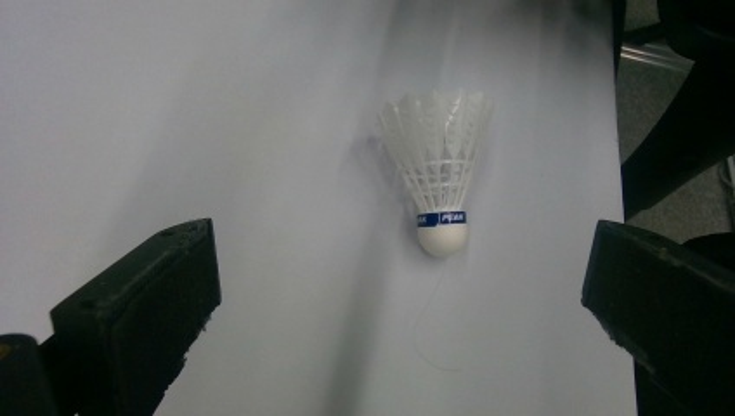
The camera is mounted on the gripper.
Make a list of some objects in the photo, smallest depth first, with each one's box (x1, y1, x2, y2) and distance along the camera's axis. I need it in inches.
black office chair: [582, 222, 735, 416], 3.1 in
white shuttlecock: [380, 90, 491, 257], 7.1 in
black office chair: [614, 0, 735, 218], 12.5 in

